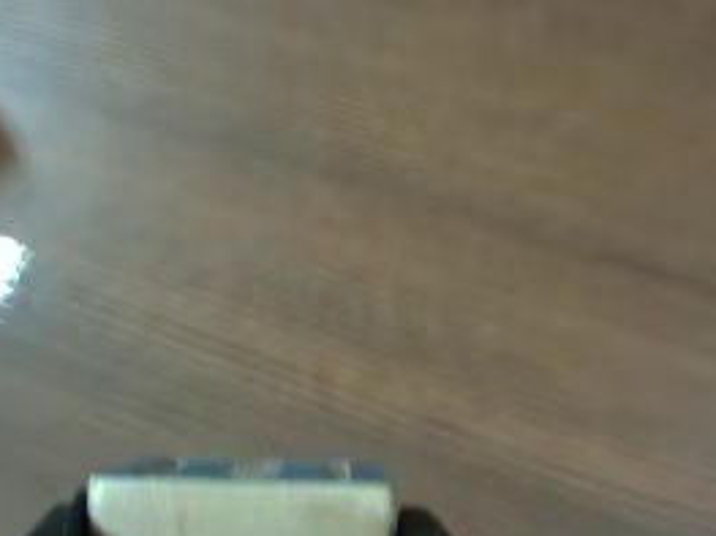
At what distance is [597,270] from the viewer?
0.218 m

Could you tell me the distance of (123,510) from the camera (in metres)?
0.084

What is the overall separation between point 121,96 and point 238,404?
86 mm

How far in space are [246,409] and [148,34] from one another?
10.2 cm

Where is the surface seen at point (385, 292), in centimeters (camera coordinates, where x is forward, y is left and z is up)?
(22.0, -0.6, -0.6)

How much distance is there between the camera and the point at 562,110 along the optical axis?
222 millimetres

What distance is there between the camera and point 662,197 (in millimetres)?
219

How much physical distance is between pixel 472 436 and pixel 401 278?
0.041m

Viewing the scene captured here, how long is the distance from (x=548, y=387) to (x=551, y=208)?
43 mm

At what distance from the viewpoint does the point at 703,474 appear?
213 millimetres

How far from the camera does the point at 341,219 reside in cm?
22.2

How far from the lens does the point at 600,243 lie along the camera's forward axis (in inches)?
8.61

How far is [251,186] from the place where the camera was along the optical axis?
0.734 feet

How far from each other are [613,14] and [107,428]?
0.534ft

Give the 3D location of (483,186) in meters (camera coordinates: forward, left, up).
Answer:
(0.221, -0.030, 0.020)

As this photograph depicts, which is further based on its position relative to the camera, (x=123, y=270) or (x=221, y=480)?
(x=123, y=270)

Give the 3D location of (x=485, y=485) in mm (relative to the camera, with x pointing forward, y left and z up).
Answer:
(215, -29, -51)

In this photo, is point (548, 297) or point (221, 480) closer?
point (221, 480)

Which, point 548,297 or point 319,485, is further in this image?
point 548,297

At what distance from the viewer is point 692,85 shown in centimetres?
22.1

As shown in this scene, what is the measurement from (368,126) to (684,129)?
7.5 cm
